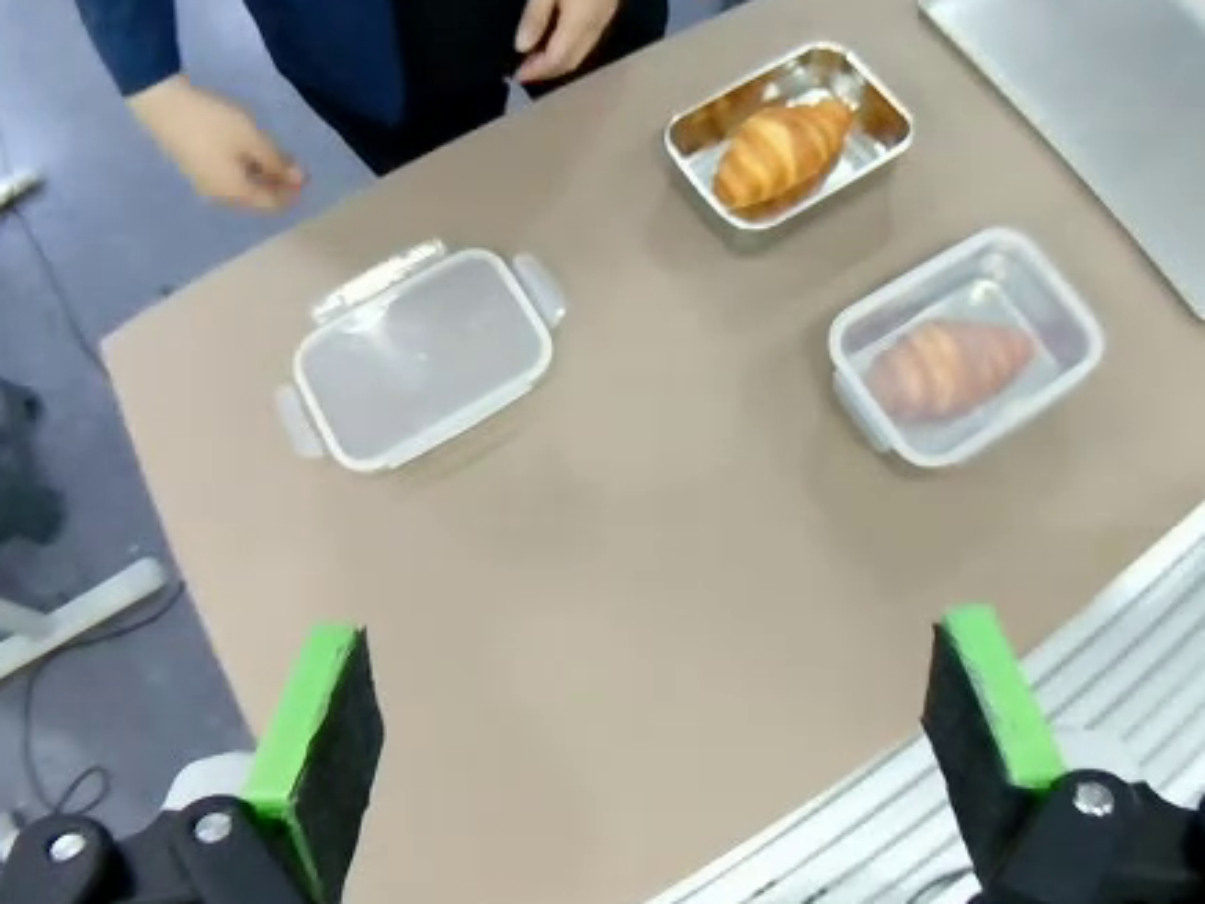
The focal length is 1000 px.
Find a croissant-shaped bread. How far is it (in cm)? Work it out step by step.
Location: (944, 365)
Endpoints: (930, 320), (970, 407)
Apparent size = √((970 − 930)² + (407 − 320)²) = 96 px
True size ≈ 7.5 cm
Distance = focal length × true size / apparent size = 1000 × 7.5 / 96 = 78.1 cm
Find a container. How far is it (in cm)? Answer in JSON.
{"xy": [994, 279], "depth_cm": 76.0}
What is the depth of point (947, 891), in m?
0.712
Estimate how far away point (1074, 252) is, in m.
0.791
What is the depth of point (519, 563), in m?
0.694
